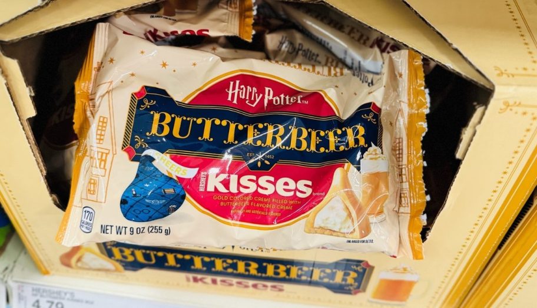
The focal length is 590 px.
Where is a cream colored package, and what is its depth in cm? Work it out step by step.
Position in the image: (243, 153)
Endpoints: (81, 141), (420, 165)
Span in the image = sqrt((420 - 81)^2 + (165 - 141)^2) = 340 px
Physical span ≈ 26.0 cm
Distance from the camera = focal length * physical span / span in the image = 590 * 26.0 / 340 = 45.1 cm
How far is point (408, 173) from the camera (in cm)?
46.7
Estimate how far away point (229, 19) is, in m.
0.493
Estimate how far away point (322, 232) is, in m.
0.446
